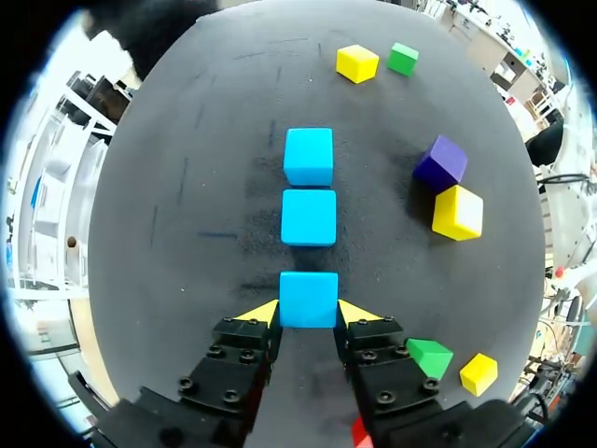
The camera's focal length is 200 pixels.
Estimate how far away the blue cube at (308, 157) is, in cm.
12.1
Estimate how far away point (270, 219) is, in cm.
14.0
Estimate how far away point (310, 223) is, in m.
0.107
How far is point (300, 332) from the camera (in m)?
0.126
